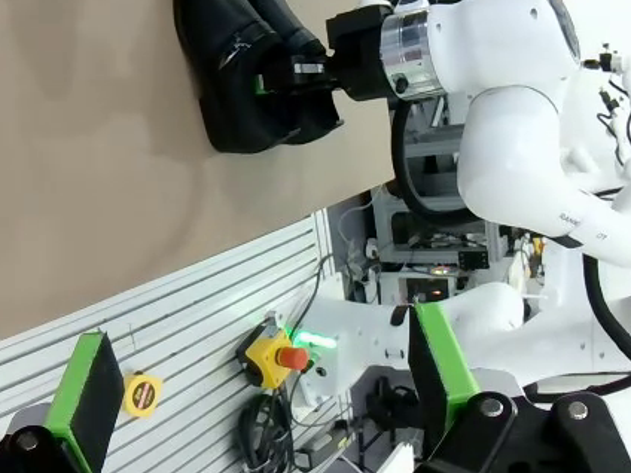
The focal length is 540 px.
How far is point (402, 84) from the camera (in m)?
0.498
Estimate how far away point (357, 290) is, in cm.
287.1
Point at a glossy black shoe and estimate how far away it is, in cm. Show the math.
Position in the image: (225, 36)
Edge pixels: (187, 54), (271, 29)
Apparent size = sqrt((271 - 187)**2 + (54 - 29)**2) = 88 px
Real size ~ 10.1 cm
Depth = focal length * real size / apparent size = 540 * 10.1 / 88 = 62.0 cm
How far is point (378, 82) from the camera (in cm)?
51.7
